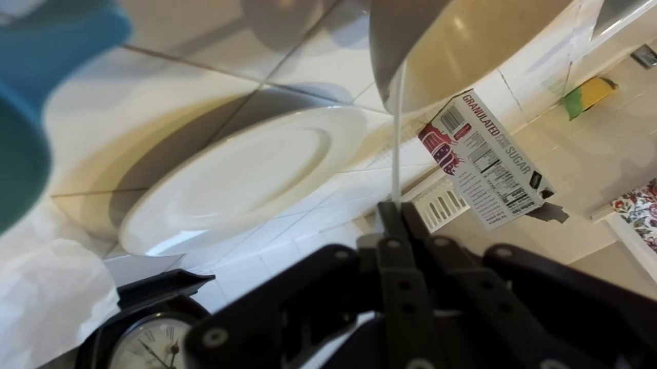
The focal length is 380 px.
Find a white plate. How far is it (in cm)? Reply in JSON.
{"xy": [261, 169], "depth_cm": 32.0}
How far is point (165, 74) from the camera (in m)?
0.178
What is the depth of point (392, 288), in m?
0.096
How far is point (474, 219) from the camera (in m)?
1.334
